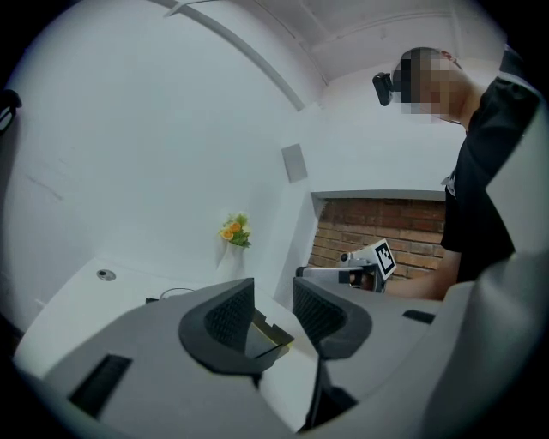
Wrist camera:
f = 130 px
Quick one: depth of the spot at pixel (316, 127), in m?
0.797 meters
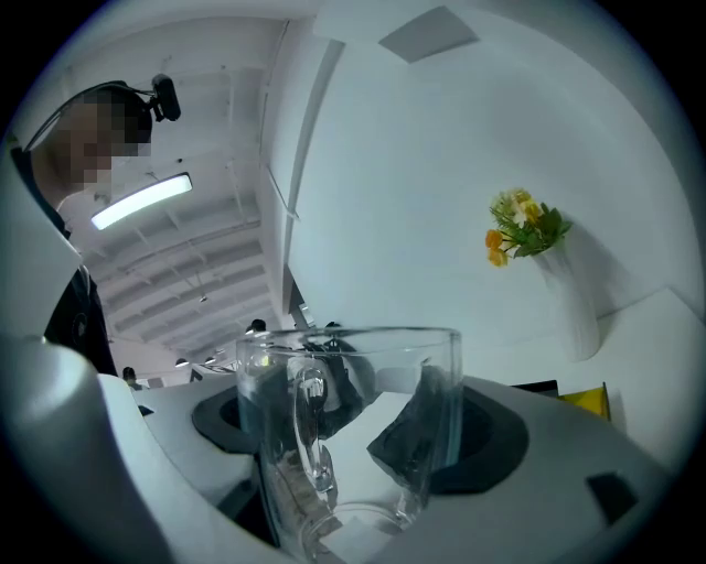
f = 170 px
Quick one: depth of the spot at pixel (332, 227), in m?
0.952 meters
